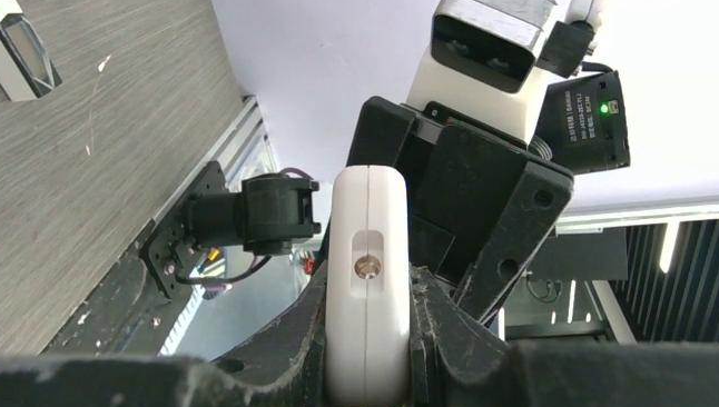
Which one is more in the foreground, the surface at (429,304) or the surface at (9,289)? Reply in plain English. Of the surface at (429,304) and the surface at (9,289), the lower depth value goes to the surface at (429,304).
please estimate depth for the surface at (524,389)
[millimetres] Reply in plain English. From where the picture was taken, the surface at (524,389) is about 36 mm away.
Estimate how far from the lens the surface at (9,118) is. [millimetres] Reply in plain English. The depth of the surface at (9,118) is 354 mm.
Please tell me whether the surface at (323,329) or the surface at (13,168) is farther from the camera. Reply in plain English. Comparing the surface at (13,168) and the surface at (323,329), the more distant object is the surface at (13,168).
